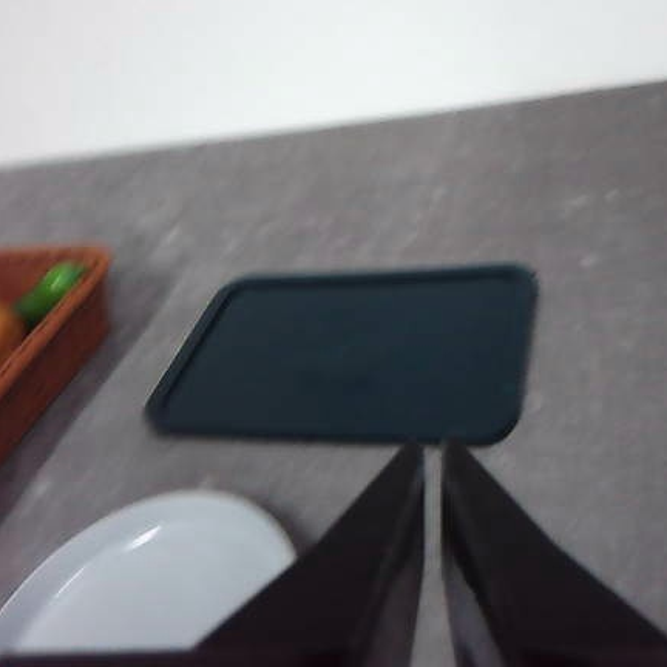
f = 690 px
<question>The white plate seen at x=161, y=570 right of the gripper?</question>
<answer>nope</answer>
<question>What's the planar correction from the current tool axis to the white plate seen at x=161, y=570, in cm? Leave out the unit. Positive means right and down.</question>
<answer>(-15.2, 21.7)</answer>
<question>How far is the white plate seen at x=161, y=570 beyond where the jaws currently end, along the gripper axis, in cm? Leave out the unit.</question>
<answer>20.9</answer>
